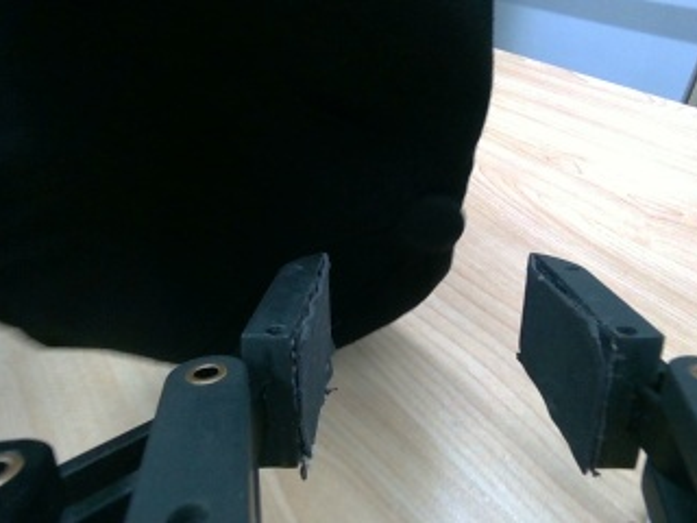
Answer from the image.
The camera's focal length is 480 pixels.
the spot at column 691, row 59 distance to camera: 112.5 centimeters.
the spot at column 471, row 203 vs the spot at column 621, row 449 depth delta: 24.2 centimeters.
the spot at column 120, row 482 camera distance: 6.5 centimeters.
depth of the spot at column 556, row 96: 44.9 centimeters.
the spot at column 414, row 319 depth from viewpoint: 23.8 centimeters.
